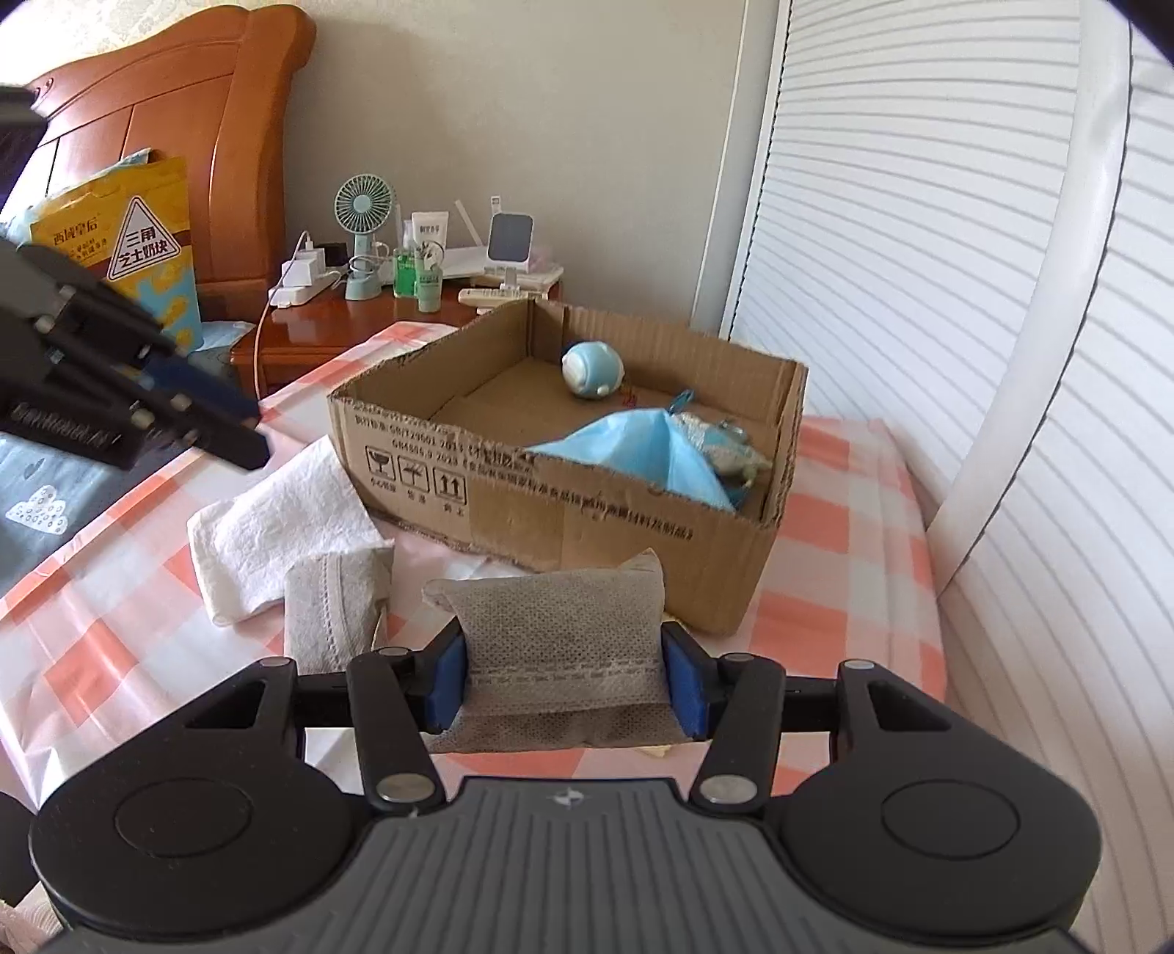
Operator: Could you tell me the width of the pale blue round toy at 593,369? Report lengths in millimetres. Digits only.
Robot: 48
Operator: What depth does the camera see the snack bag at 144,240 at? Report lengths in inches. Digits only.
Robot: 20.3
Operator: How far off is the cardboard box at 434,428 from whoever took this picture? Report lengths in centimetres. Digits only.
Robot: 26.5
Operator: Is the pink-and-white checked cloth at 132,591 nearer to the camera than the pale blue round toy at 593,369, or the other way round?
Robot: pink-and-white checked cloth
